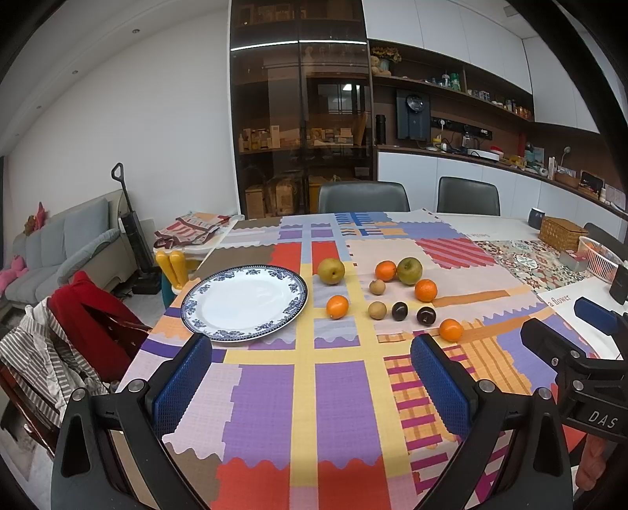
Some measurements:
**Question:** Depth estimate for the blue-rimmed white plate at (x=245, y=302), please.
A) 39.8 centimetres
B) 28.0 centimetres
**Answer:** A

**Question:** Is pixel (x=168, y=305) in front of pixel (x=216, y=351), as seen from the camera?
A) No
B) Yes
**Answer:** A

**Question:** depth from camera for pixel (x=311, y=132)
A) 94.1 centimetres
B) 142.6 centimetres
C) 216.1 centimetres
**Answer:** B

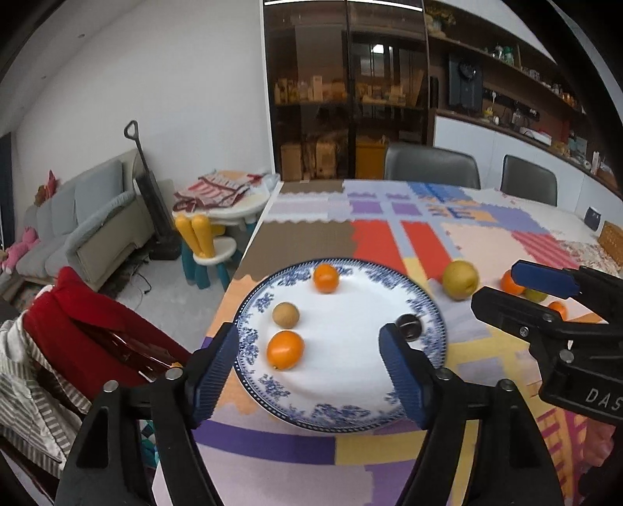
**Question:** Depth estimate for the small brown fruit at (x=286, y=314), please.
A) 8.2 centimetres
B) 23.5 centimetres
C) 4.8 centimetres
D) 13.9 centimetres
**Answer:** B

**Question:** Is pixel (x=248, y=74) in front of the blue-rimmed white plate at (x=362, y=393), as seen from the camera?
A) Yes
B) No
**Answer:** B

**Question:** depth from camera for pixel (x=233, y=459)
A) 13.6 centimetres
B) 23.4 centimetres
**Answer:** A

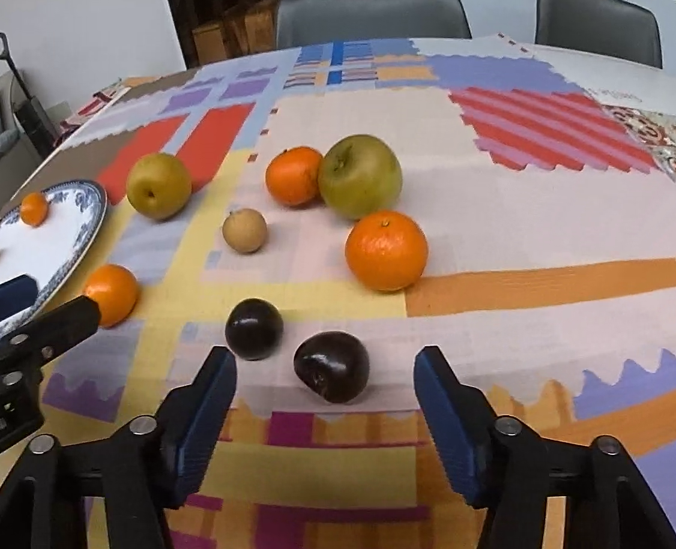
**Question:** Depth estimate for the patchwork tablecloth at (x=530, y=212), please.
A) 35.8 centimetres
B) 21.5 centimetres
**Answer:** B

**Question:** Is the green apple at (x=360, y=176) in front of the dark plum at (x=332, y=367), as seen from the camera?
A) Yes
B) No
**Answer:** B

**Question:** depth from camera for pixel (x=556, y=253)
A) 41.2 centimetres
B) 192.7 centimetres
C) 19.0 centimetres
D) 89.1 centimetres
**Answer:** C

